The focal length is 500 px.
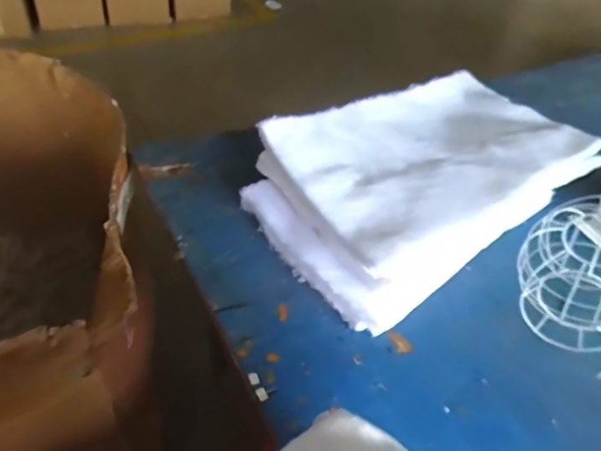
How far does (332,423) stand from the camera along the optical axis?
37.8cm

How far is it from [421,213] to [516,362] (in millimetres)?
193

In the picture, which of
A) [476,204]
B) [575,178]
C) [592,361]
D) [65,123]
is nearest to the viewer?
[592,361]

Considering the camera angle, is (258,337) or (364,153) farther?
(364,153)

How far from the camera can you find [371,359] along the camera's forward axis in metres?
0.536

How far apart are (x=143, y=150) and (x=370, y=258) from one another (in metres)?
0.399

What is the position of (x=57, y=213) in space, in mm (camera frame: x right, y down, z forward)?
(-583, -30, 1179)

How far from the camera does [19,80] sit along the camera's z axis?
0.997m

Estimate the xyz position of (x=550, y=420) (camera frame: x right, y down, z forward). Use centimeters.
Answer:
(25.1, 19.6, 50.6)

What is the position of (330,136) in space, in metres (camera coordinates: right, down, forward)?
(0.039, -0.118, 0.667)

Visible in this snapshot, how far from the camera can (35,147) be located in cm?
109.5

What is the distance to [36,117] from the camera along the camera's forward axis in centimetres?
104.5

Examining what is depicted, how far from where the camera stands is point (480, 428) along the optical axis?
1.617 ft

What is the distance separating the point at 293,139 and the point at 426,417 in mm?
361

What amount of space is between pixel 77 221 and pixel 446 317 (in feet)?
3.116

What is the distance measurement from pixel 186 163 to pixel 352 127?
259mm

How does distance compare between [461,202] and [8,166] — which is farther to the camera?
[8,166]

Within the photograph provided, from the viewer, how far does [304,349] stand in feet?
1.749

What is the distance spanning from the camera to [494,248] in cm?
68.1

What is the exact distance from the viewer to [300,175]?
61.5 centimetres

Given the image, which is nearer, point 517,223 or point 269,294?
point 269,294

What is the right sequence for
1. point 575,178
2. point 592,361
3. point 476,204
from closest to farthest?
point 592,361
point 476,204
point 575,178

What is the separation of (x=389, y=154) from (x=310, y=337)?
28.3 cm
